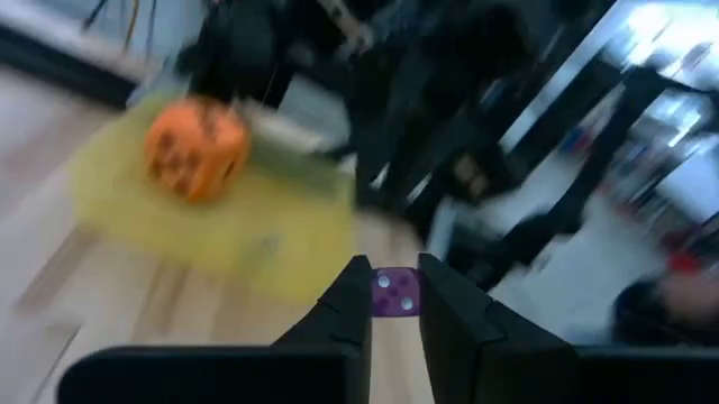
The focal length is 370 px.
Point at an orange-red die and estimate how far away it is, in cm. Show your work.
Pixel: (198, 146)
Edges: (155, 119), (237, 173)
Size in the image = √((237 - 155)² + (173 - 119)²) = 98 px
True size ≈ 9.9 cm
Distance from the camera = focal length · true size / size in the image = 370 · 9.9 / 98 = 37.4 cm
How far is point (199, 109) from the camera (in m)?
0.389
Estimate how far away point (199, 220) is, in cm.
39.1
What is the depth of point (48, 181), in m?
0.331
